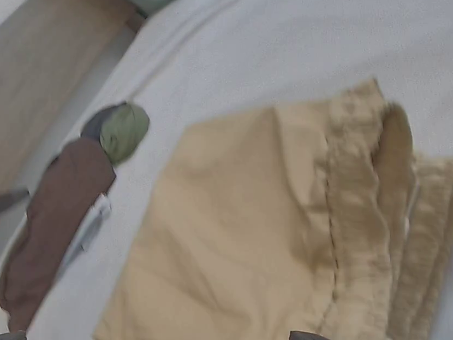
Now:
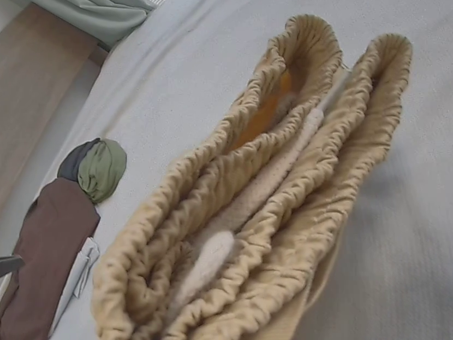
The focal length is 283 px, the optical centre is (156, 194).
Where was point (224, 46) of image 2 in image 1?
[258, 25]
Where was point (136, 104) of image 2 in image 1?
[166, 73]
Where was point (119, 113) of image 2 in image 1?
[147, 80]
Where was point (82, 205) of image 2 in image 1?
[100, 163]
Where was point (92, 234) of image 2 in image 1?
[106, 192]
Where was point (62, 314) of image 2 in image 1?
[67, 265]
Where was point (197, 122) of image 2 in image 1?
[221, 95]
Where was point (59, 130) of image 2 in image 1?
[89, 90]
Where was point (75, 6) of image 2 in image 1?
out of view
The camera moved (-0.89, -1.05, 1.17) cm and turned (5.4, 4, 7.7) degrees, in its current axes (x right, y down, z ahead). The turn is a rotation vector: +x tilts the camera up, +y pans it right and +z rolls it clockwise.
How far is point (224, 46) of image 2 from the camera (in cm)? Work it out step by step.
Match in image 1: (258, 25)
Lens distortion: too large to triangulate
Depth by eye: about 39.9 cm
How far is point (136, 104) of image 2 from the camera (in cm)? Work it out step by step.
Match in image 1: (166, 73)
Lens distortion: too large to triangulate
Depth by eye: about 58.1 cm
